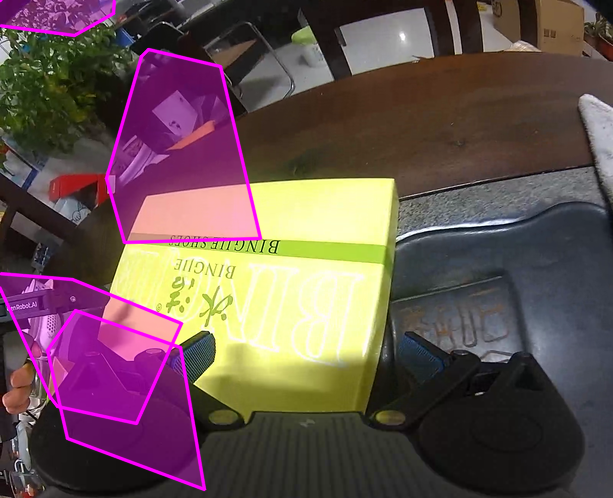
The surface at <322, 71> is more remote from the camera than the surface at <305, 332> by 1.426 m.
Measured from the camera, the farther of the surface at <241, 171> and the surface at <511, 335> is the surface at <241, 171>.
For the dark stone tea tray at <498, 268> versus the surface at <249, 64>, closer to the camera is the dark stone tea tray at <498, 268>.
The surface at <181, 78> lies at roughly 0.730 m from the camera.
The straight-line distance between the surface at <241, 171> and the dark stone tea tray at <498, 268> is 0.261 m.
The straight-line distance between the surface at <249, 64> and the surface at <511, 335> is 1.702 m.
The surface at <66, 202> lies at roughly 0.796 m from the camera.
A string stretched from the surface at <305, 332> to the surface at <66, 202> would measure 1.157 m.
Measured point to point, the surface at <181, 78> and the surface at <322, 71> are 1.212 m apart.
